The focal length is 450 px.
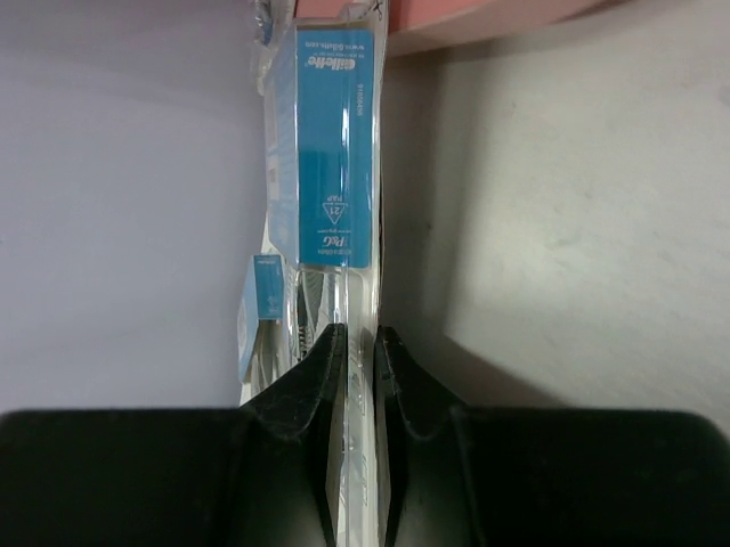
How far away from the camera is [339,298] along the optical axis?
0.136 meters

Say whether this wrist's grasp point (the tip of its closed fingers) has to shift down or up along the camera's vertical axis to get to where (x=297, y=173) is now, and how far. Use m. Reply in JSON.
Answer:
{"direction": "up", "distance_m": 0.047}

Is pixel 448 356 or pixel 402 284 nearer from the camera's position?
pixel 448 356

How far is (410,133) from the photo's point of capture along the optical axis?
0.170m

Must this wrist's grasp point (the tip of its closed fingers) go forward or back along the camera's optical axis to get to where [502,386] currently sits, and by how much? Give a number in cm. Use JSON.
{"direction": "back", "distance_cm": 3.4}

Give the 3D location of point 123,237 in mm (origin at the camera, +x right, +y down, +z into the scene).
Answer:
(-232, -33, 432)

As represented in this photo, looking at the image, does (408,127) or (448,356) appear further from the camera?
(408,127)

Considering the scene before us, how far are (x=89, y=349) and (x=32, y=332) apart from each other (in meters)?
0.052

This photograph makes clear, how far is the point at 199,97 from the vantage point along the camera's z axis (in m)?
0.412

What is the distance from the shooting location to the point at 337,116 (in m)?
0.123

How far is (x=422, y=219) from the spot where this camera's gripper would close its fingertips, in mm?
45

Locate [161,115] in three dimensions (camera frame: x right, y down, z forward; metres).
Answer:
(-0.184, -0.143, 0.407)

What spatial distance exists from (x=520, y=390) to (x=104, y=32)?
42.9cm

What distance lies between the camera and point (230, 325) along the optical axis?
0.504 meters

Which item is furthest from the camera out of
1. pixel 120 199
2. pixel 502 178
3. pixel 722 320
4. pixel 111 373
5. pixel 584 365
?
pixel 111 373

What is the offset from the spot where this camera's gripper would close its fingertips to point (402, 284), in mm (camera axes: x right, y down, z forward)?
(18, -14, 19)

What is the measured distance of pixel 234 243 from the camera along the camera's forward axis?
18.63 inches

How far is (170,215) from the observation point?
0.441 m

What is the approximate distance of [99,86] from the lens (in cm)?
38.2

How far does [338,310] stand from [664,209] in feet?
0.288

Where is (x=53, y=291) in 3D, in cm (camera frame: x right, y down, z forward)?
(-29.7, 1.8, 42.6)

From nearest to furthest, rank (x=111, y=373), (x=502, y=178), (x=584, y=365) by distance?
(x=584, y=365) → (x=502, y=178) → (x=111, y=373)

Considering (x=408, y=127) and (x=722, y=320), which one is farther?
(x=408, y=127)

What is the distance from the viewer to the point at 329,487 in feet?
0.248

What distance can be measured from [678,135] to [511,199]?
0.138 ft

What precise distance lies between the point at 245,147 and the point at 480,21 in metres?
0.378

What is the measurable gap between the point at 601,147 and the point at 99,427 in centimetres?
9.8
